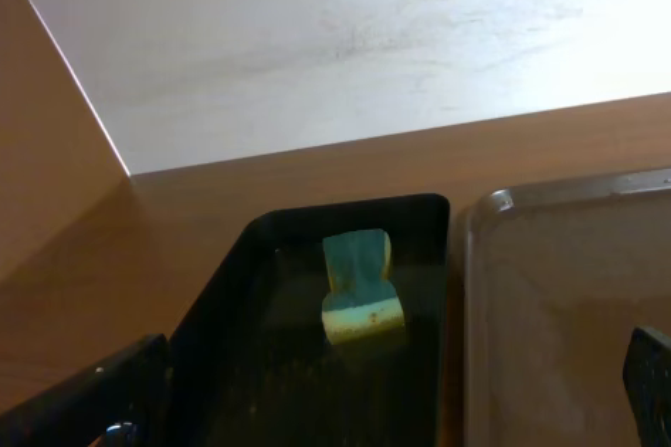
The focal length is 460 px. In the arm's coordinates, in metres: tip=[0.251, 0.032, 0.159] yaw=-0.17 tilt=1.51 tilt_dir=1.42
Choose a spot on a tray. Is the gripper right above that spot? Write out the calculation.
Tray: pixel (288, 362)
Spot straight below the gripper: below the image
Offset right in the image ~ -0.116 m
Offset up in the image ~ 0.154 m
Image right, in the arm's axes = (cos(yaw), sin(yaw)) = (cos(-0.17), sin(-0.17)) = (0.986, -0.169)
Image up, in the arm's axes = (-sin(yaw), cos(yaw)) = (0.169, 0.986)
Move = offset right * image right + offset up * image up = -0.116 * (0.986, -0.169) + 0.154 * (0.169, 0.986) = (-0.088, 0.171) m
New position = tip + move = (0.251, 0.032) + (-0.088, 0.171) = (0.163, 0.203) m
Distance to move = sqrt((-0.088)**2 + 0.171**2) = 0.192 m
Lined up (within 0.02 m)? 0.192 >= 0.02, so no
